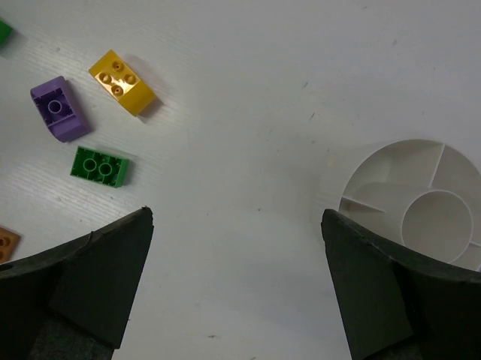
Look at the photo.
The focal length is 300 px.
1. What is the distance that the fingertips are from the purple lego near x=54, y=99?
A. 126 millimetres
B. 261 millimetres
B
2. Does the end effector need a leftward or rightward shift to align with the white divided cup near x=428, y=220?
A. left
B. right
B
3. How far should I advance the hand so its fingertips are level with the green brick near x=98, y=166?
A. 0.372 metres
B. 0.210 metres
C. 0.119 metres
C
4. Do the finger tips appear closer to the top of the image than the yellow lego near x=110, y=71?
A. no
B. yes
A
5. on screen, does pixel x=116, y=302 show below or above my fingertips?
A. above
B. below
B
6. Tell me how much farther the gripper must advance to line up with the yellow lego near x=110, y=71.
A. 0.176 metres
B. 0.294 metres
A
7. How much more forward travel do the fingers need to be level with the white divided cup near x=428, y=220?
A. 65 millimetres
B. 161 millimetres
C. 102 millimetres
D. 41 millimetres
A
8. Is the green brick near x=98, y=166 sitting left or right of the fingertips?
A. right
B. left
B
